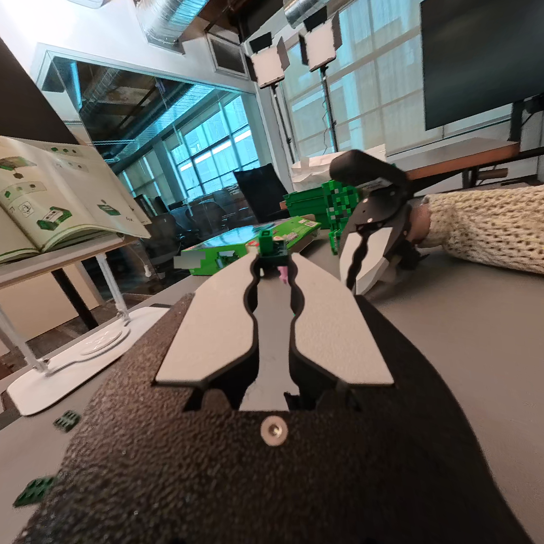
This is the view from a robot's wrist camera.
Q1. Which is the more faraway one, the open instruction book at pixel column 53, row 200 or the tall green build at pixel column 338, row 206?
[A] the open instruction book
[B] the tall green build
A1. [B] the tall green build

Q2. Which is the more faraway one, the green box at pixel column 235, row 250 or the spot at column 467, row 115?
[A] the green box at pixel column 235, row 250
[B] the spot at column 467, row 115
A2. [B] the spot at column 467, row 115

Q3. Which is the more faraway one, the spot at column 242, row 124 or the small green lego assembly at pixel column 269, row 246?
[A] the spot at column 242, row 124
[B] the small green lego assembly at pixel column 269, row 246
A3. [A] the spot at column 242, row 124

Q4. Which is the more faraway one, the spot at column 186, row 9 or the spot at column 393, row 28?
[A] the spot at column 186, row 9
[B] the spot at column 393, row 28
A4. [B] the spot at column 393, row 28

